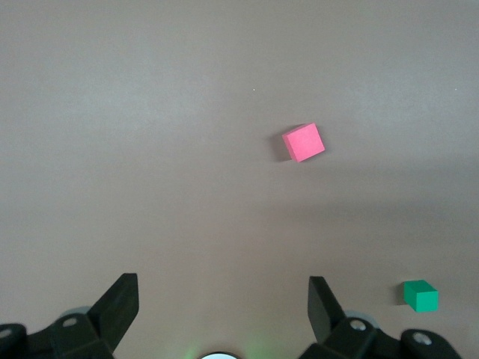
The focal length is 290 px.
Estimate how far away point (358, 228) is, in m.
0.668
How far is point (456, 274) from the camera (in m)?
0.693
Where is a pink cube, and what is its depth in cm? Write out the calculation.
Position in the image: (303, 141)
Edges: (288, 149), (319, 135)
Apparent span = √((319 - 288)² + (149 - 135)²) = 34 px
Actual span ≈ 6.6 cm
Depth = focal length × actual span / apparent span = 290 × 6.6 / 34 = 56.3 cm
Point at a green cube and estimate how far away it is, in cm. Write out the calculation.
Position in the image: (421, 295)
Edges: (420, 280), (420, 311)
Apparent span = 311 - 280 = 31 px
Actual span ≈ 7.1 cm
Depth = focal length × actual span / apparent span = 290 × 7.1 / 31 = 66.4 cm
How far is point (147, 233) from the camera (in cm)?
66.1
